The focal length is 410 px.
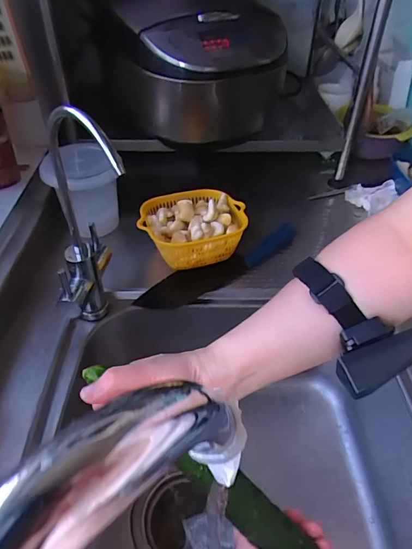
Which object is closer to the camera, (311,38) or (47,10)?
(47,10)

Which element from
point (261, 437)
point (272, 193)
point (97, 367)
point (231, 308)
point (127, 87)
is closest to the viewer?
point (97, 367)

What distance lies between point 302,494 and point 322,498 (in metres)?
0.03

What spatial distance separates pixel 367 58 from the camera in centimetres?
64.3

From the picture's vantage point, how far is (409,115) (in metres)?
0.87

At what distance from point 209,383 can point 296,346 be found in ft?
0.26

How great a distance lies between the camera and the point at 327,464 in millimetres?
583

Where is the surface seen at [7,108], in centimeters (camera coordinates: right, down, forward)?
(-33.3, -27.8, 68.0)

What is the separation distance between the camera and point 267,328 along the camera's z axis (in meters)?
0.35

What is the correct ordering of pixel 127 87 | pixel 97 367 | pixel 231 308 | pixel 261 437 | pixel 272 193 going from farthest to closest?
pixel 272 193, pixel 127 87, pixel 261 437, pixel 231 308, pixel 97 367

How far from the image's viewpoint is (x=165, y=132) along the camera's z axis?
33.71 inches

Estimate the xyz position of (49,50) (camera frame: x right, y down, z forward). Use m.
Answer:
(-0.233, -0.333, 0.605)

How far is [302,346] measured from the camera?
34.4cm

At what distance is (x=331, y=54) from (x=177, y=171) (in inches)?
19.06

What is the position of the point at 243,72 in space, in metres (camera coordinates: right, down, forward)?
(0.056, -0.299, 0.599)

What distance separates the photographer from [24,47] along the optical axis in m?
0.61

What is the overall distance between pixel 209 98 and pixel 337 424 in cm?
54.9

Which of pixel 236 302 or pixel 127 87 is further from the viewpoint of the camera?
pixel 127 87

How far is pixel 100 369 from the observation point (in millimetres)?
335

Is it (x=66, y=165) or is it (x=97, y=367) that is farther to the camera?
(x=66, y=165)

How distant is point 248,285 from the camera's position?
1.918 ft

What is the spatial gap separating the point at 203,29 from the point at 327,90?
0.51m

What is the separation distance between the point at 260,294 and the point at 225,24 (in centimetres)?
41.3
